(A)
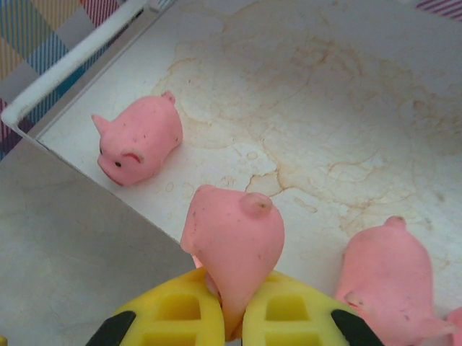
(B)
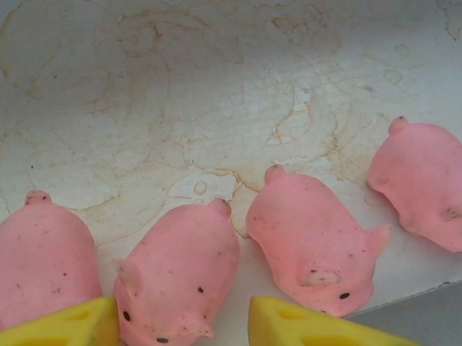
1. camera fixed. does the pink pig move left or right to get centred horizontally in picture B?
Left.
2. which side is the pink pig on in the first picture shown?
Left.
